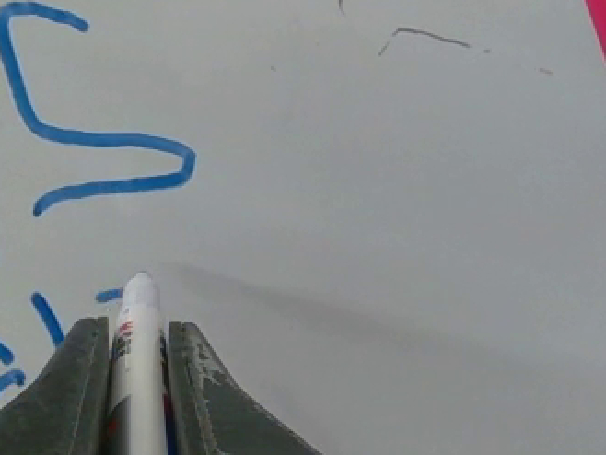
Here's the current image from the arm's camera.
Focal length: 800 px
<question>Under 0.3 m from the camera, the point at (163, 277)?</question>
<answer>yes</answer>
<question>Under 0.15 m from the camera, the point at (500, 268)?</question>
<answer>no</answer>
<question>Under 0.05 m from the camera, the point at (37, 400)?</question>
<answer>no</answer>
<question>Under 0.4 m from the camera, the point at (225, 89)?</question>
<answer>yes</answer>
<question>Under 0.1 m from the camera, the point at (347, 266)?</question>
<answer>no</answer>
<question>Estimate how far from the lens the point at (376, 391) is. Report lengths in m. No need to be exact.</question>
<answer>0.23</answer>
